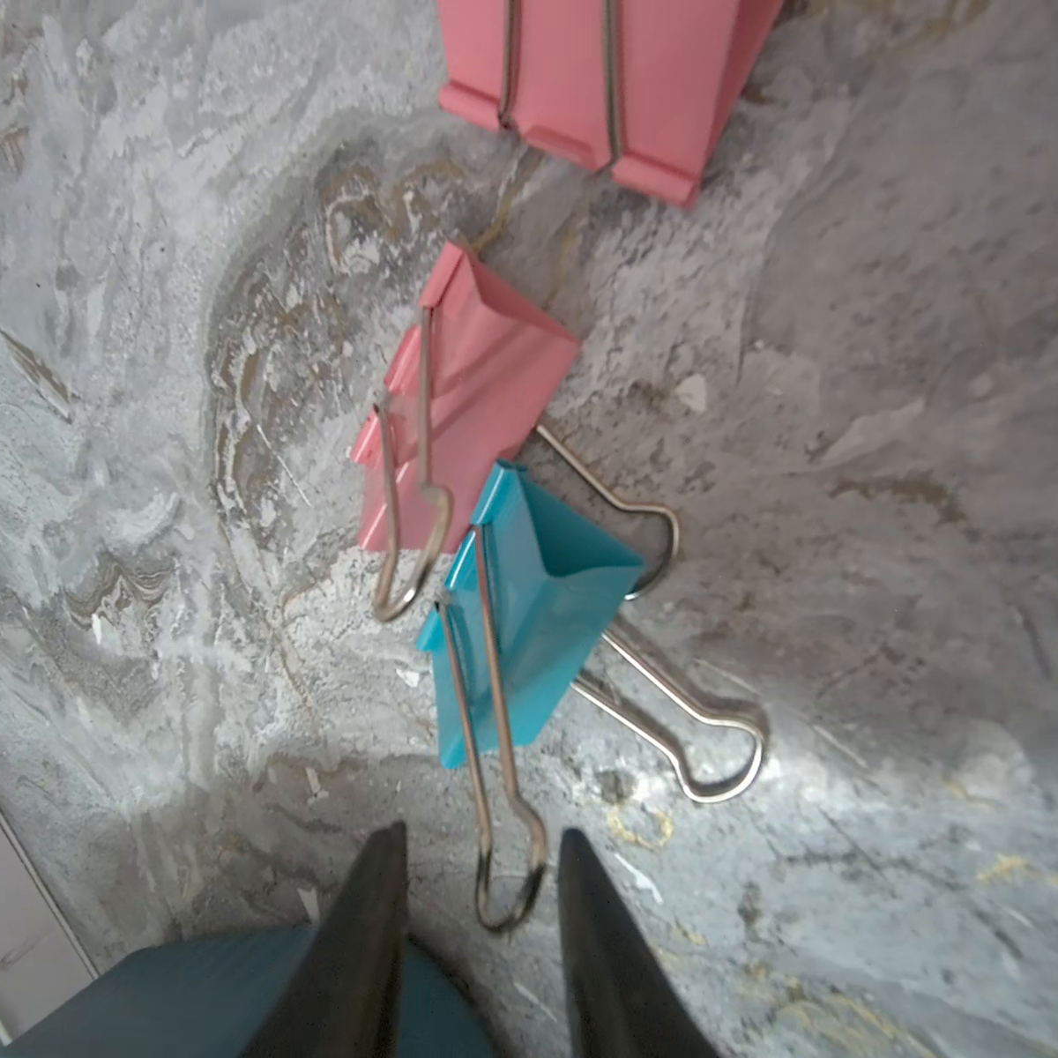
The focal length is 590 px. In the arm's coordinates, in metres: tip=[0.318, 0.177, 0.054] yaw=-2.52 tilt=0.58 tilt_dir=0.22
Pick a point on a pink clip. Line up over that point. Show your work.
Pink clip: at (617, 78)
Going straight down, the gripper lands at: (586, 727)
Error right in the image ≈ 0.005 m
Error up in the image ≈ 0.111 m
Image right, in the arm's axes = (cos(yaw), sin(yaw)) = (cos(-2.52), sin(-2.52)) = (-0.813, -0.582)
Image up, in the arm's axes = (-sin(yaw), cos(yaw)) = (0.582, -0.813)
Move = error right × image right + error up × image up = 0.005 × (-0.813, -0.582) + 0.111 × (0.582, -0.813) = (0.061, -0.093) m
Target = tip + move = (0.318, 0.177) + (0.061, -0.093) = (0.379, 0.084) m
Length of the move = √(0.061² + (-0.093)²) = 0.111 m
Lined up to begin with (within 0.02 m)? 0.111 ≥ 0.02, so no
